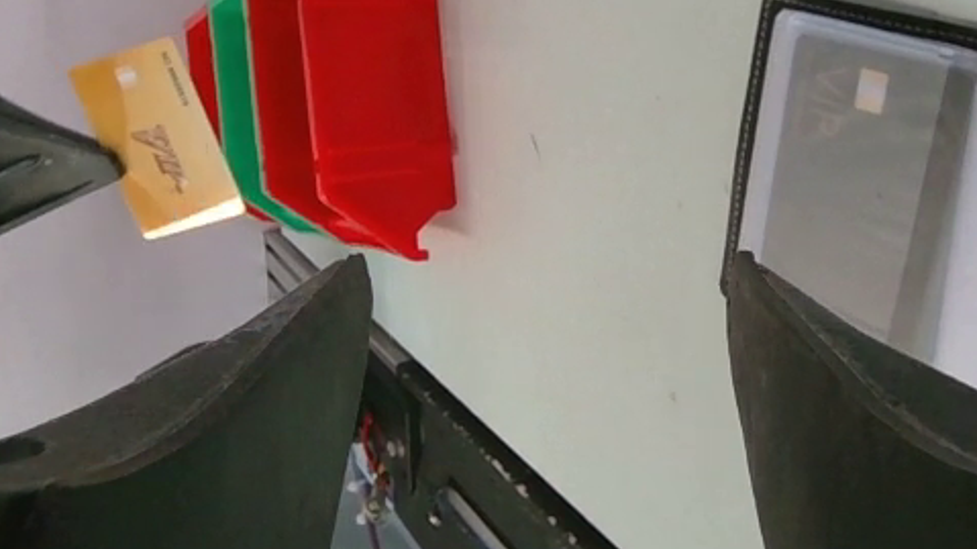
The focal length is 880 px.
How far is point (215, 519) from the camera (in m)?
0.079
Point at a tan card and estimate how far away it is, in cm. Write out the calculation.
Location: (137, 90)
Opposite edges: (119, 53), (193, 228)
Span in pixels = √((193 - 119)² + (228 - 53)²) = 190 px
Physical span ≈ 8.4 cm
Distance = focal length · physical span / span in pixels = 880 · 8.4 / 190 = 38.9 cm
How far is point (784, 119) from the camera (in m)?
0.257
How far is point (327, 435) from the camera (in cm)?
11.9
